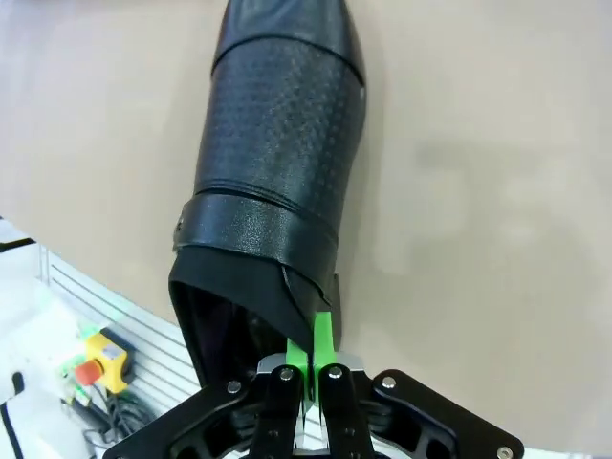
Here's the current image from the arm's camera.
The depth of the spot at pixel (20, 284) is 60 centimetres.
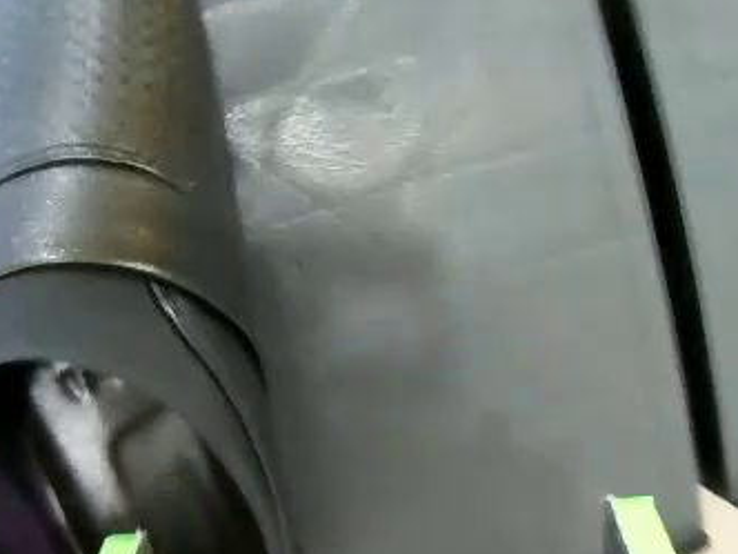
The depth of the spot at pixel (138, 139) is 15 centimetres.
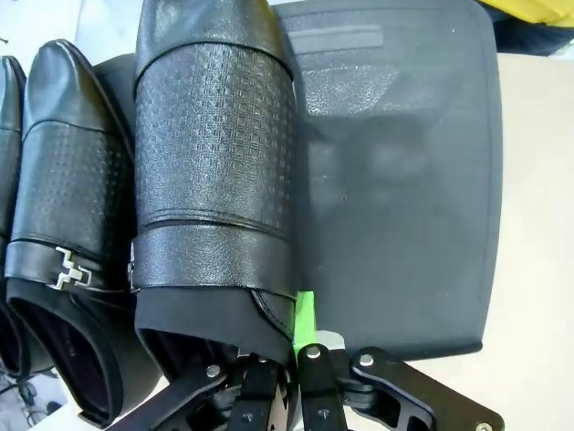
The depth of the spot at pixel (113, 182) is 18 centimetres.
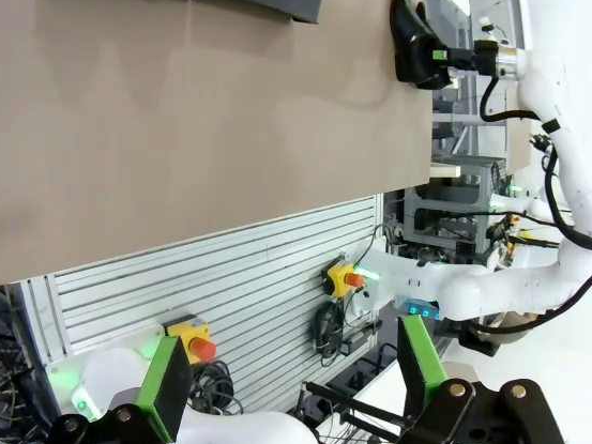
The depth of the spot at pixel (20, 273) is 37 centimetres.
